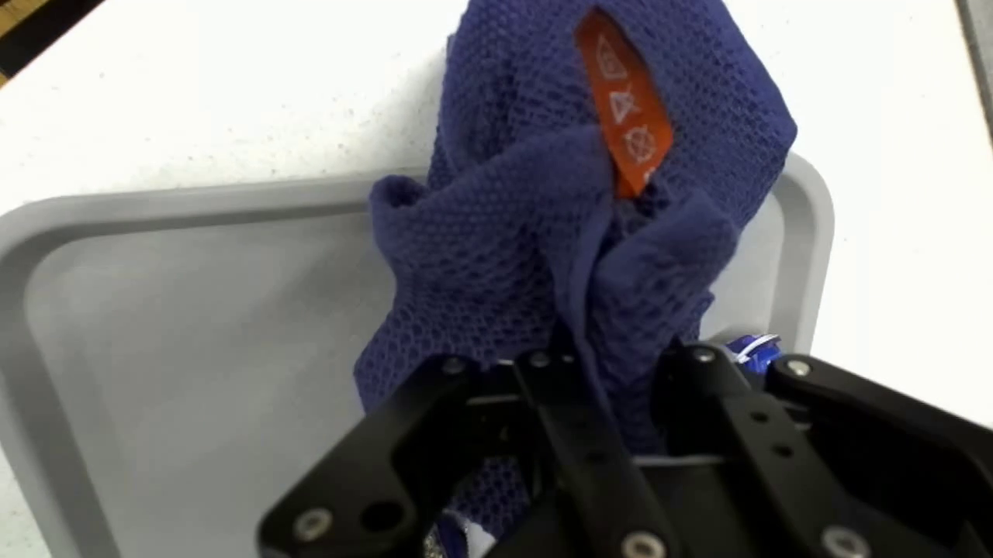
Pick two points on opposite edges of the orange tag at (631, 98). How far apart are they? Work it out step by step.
True size ≈ 1.6 cm
Edges: (596, 108), (655, 93)
Size in the image = √((655 − 596)² + (108 − 93)²) = 61 px
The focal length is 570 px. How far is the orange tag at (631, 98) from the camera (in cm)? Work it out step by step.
Depth = focal length × true size ÷ size in the image = 570 × 1.6 ÷ 61 = 15.0 cm
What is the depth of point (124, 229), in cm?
23.8
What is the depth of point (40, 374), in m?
0.26
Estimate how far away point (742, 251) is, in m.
0.32
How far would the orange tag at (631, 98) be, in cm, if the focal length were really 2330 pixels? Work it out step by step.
Depth = focal length × true size ÷ size in the image = 2330 × 1.6 ÷ 61 = 61.1 cm
